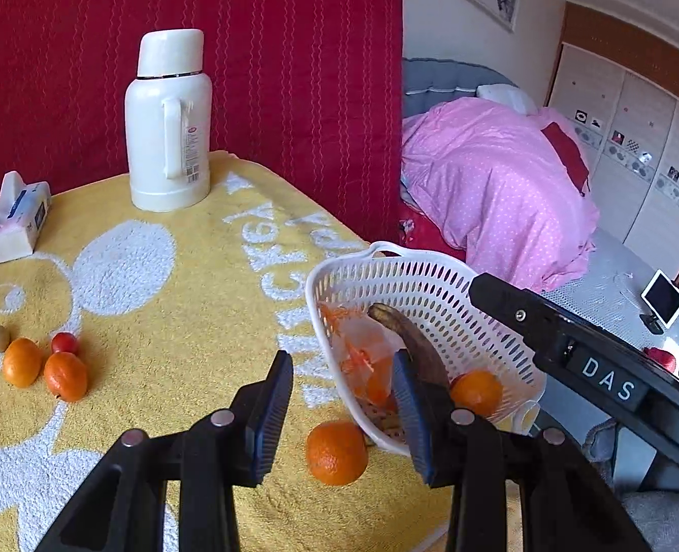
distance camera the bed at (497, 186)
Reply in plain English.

Measured from the camera, the bed at (497, 186) is 93.9 centimeters away.

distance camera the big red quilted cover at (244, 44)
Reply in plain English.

Measured from the camera, the big red quilted cover at (244, 44) is 66.6 centimeters away.

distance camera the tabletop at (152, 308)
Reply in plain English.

Measured from the camera, the tabletop at (152, 308) is 25.4 centimeters away.

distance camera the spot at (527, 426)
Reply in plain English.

Measured from the camera, the spot at (527, 426) is 22.9 centimeters away.

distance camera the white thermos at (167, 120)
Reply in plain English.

Measured from the camera, the white thermos at (167, 120) is 27.7 centimeters away.

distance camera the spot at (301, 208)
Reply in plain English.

Measured from the camera, the spot at (301, 208) is 44.9 centimeters away.

